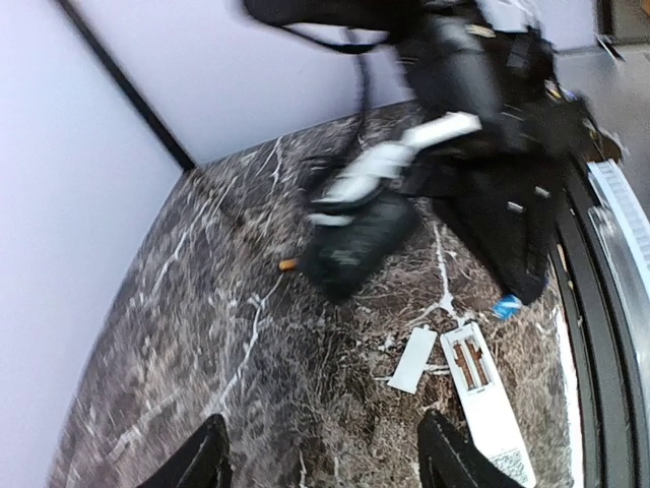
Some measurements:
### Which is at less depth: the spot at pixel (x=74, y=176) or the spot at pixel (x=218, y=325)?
the spot at pixel (x=218, y=325)

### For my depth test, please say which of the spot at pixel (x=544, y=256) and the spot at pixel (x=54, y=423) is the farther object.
the spot at pixel (x=54, y=423)

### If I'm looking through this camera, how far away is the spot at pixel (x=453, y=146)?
0.131 meters

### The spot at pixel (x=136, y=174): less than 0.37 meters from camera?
no

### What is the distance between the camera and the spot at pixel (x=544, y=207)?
0.151 meters

